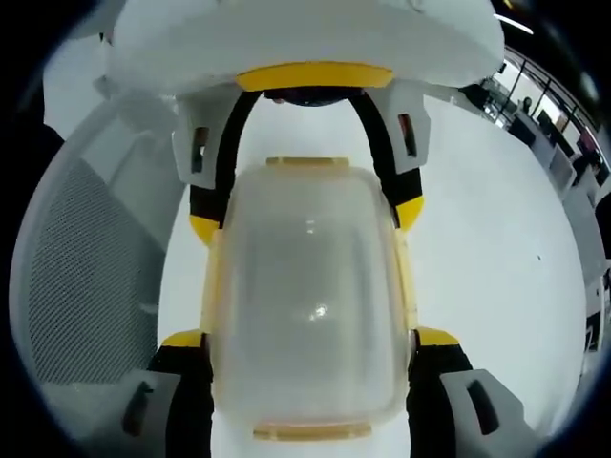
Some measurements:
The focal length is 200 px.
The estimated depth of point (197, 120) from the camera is 7 centimetres.
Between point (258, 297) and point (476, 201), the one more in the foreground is point (258, 297).
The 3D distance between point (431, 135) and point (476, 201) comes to 15 centimetres.
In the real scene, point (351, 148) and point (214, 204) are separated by 21 centimetres, point to point.
